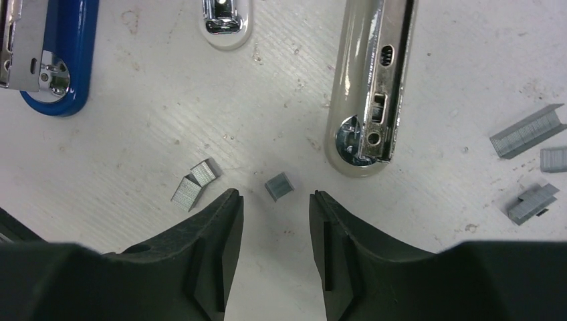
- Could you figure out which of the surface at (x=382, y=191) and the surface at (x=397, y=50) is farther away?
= surface at (x=382, y=191)
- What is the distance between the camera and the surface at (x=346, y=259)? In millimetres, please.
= 76
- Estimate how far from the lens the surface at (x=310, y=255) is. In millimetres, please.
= 175
